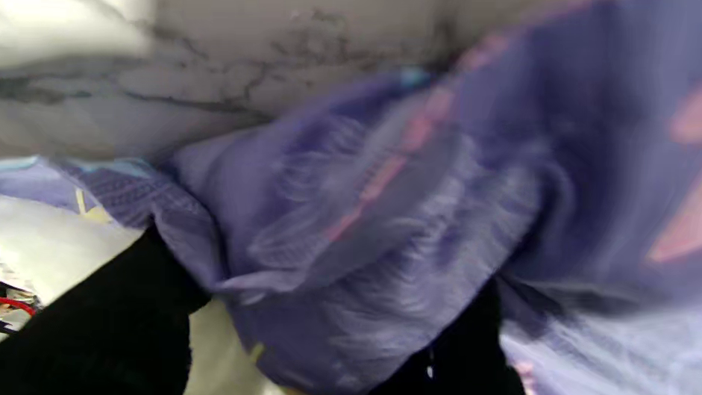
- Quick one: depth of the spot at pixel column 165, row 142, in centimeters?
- Around 13.0 centimetres.
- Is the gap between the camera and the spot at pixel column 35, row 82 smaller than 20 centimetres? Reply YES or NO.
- YES
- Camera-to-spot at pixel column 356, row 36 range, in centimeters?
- Its depth is about 8.9 centimetres.
